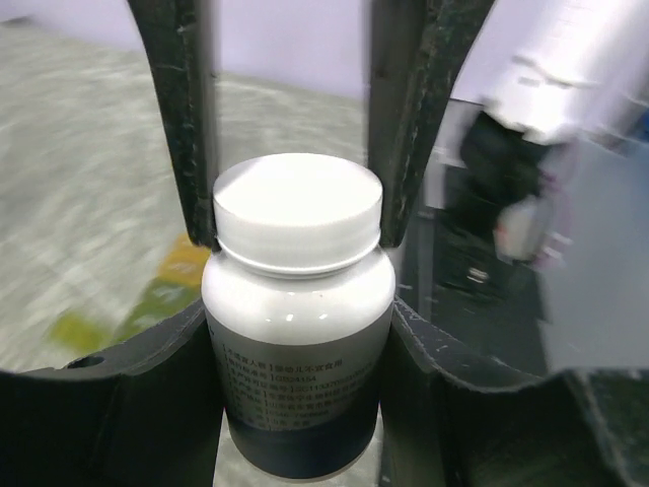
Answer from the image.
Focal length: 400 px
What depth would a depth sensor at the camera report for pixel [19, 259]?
Estimated at 37.5 cm.
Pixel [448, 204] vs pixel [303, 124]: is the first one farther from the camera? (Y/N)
N.
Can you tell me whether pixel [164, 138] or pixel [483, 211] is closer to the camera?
Pixel [483, 211] is in front.
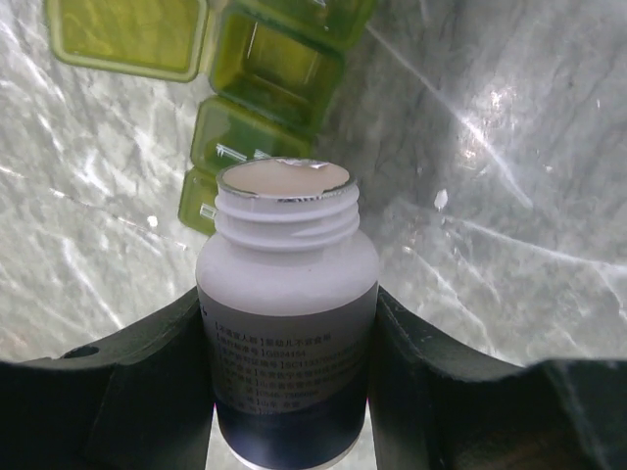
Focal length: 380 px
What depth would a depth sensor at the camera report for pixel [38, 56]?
Estimated at 15.8 cm.
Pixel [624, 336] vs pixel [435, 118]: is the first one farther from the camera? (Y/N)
Y.
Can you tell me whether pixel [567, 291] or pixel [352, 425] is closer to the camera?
Pixel [352, 425] is in front.
